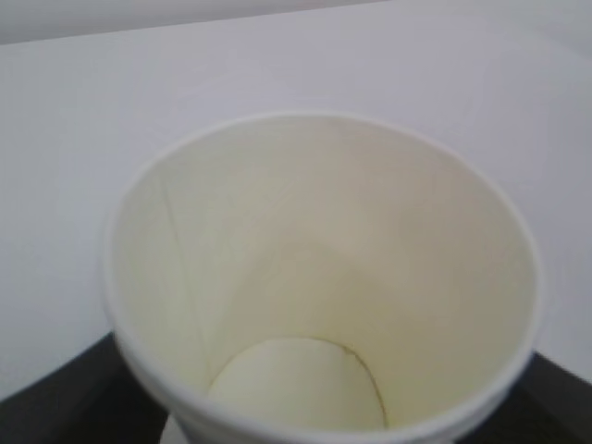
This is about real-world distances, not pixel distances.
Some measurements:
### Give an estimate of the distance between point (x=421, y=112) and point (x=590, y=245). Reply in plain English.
The actual distance between point (x=421, y=112) and point (x=590, y=245) is close to 12.0 cm.

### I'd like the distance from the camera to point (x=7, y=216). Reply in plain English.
In camera coordinates, point (x=7, y=216) has a depth of 18.5 cm.

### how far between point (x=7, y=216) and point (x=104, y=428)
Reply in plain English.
The estimated distance from point (x=104, y=428) to point (x=7, y=216) is 14.0 cm.

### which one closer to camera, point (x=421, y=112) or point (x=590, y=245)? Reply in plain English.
Of point (x=421, y=112) and point (x=590, y=245), nearest the camera position is point (x=590, y=245).

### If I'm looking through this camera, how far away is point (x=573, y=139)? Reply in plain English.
The z-distance from the camera to point (x=573, y=139) is 26.4 cm.

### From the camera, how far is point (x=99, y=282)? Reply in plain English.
Point (x=99, y=282) sits 16.3 cm from the camera.

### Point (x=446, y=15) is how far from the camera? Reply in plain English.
The photo places point (x=446, y=15) at a depth of 41.6 cm.

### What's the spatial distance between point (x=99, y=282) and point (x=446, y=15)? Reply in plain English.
distance from point (x=99, y=282) to point (x=446, y=15) is roughly 38.3 cm

